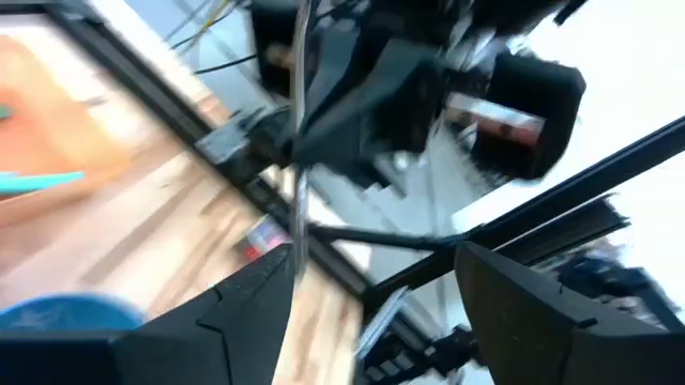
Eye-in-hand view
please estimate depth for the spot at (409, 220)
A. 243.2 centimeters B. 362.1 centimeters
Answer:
B
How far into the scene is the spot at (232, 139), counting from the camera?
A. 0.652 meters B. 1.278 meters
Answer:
A
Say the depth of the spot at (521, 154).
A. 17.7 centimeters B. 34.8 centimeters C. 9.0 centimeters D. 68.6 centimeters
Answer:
A
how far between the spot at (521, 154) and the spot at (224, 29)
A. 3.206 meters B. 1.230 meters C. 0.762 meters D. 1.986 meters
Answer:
A
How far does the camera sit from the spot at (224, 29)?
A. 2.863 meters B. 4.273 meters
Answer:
A
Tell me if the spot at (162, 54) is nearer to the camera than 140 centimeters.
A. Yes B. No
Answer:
A
